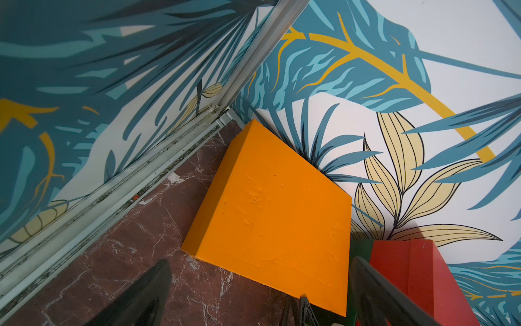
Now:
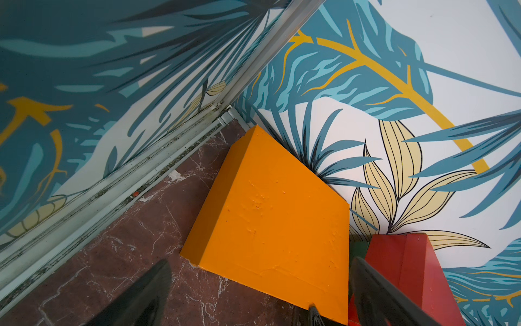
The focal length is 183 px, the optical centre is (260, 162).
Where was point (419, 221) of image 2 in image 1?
[426, 215]
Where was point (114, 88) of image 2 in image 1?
[100, 90]
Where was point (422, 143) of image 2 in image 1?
[422, 134]
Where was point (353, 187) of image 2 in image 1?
[355, 183]
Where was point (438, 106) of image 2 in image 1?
[436, 95]
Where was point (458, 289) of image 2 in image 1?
[472, 285]
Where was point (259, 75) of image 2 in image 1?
[255, 74]
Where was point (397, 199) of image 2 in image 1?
[401, 193]
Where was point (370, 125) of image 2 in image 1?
[368, 118]
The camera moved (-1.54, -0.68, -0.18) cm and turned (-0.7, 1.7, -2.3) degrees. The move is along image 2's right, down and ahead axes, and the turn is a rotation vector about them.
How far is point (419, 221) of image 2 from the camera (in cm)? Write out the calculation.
In image 1: (426, 215)
Lens distortion: small
Corrected for the turn = (426, 215) rotated by (0.7, -1.7, 2.3) degrees = (414, 218)
Disparity in x = 414 - 419 = -5 px, too small to triangulate
Depth ≈ 43.7 cm
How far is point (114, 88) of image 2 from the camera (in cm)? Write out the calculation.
In image 1: (100, 90)
Lens distortion: small
Corrected for the turn = (100, 90) rotated by (0.7, -1.7, 2.3) degrees = (92, 79)
Disparity in x = 92 - 114 = -22 px
Pixels from centre = 92 - 260 = -168 px
Depth = (focal length * move right - pixels from centre * move ahead) / disparity = (183 * (-1.54) - (-168) * (-0.18)) / (-22) = (-281.82 - 30.24) / (-22) = -312.06 / (-22) = 14.2 cm
